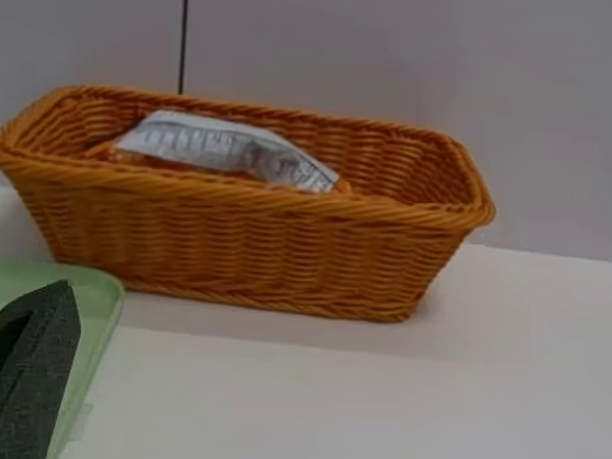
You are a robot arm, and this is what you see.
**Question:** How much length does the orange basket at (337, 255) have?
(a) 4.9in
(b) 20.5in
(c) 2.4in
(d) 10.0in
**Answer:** d

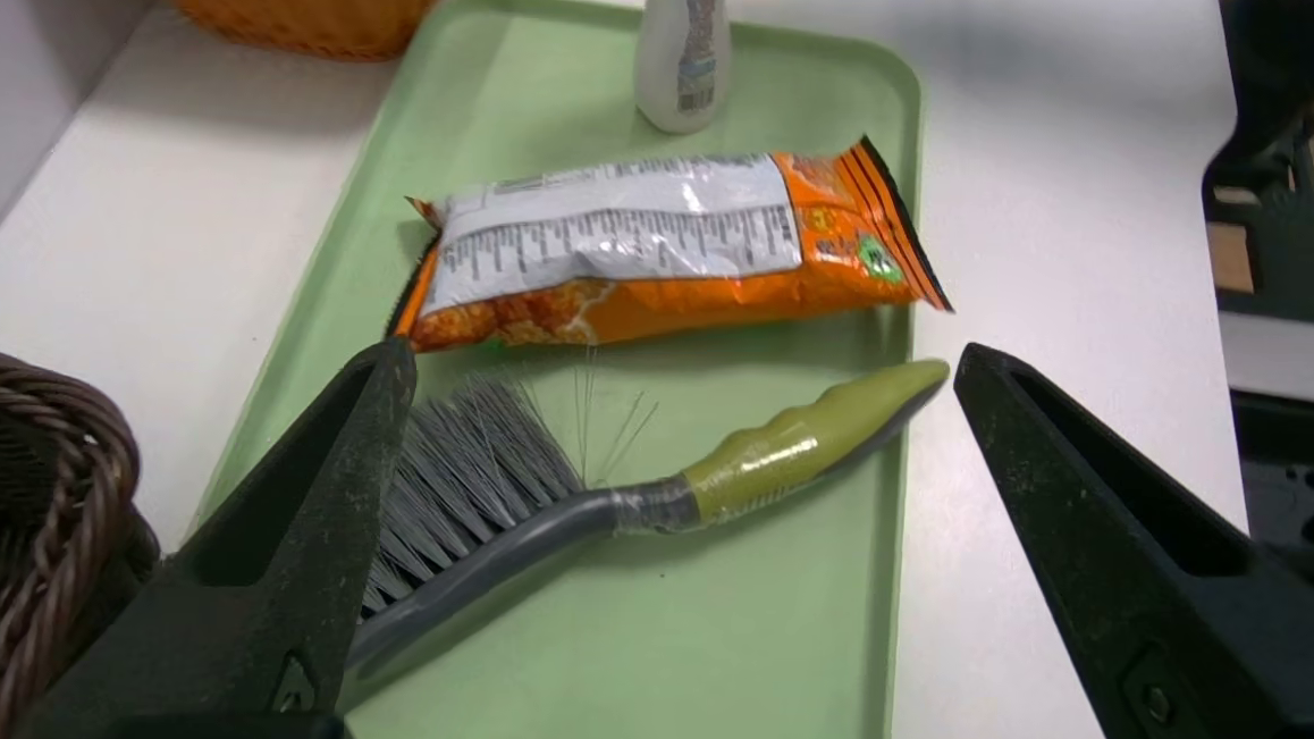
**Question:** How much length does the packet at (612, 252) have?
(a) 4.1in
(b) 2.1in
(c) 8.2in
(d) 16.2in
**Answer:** c

